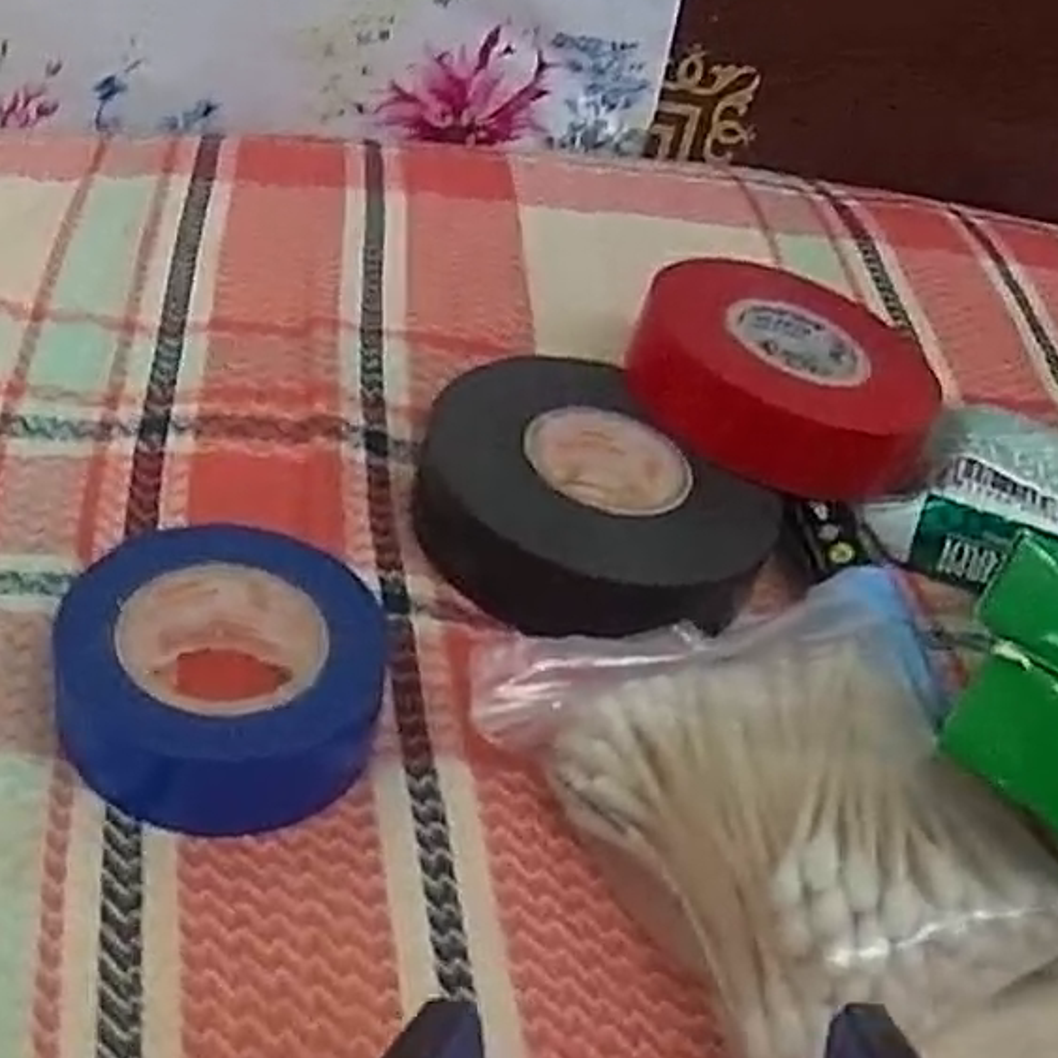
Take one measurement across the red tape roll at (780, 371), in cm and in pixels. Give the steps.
True size ≈ 6.8 cm
Edges: (636, 325), (927, 437)
Size in the image = √((927 − 636)² + (437 − 325)²) = 312 px
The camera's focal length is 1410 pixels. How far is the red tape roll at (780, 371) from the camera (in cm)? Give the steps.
Depth = focal length × true size ÷ size in the image = 1410 × 6.8 ÷ 312 = 30.7 cm
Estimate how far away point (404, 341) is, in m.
0.32
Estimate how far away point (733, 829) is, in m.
0.21
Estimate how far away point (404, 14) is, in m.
0.39
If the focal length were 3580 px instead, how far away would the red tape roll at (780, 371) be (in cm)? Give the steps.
Depth = focal length × true size ÷ size in the image = 3580 × 6.8 ÷ 312 = 78.0 cm
